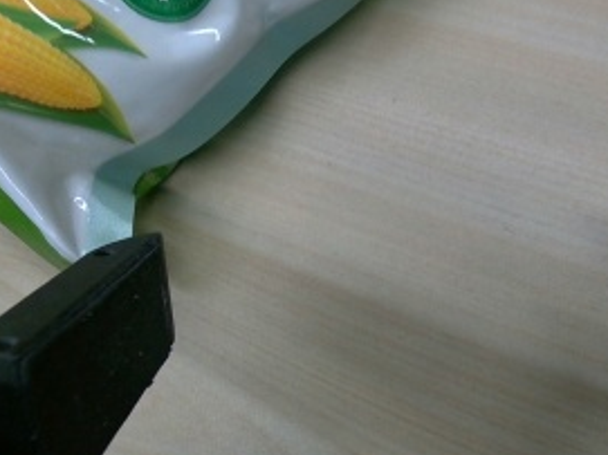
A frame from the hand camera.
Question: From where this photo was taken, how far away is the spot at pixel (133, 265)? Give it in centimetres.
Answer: 8.1 centimetres

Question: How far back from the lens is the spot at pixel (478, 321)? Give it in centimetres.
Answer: 12.0 centimetres

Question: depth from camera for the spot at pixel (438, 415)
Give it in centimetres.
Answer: 11.7 centimetres

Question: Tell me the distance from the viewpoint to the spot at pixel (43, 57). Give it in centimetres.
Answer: 11.1 centimetres

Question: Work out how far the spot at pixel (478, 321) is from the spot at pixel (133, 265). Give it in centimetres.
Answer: 8.3 centimetres

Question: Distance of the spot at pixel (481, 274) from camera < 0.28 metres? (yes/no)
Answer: yes

